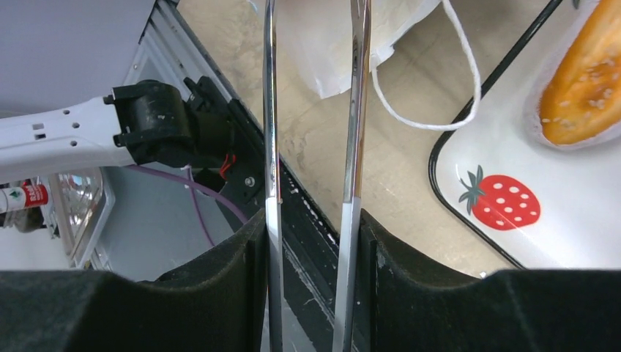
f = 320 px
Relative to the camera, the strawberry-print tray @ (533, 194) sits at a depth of 25.3 cm.
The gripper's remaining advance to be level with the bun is 8.8 cm.
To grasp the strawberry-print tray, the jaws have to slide right.
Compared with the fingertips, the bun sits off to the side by 17.5 cm to the right.
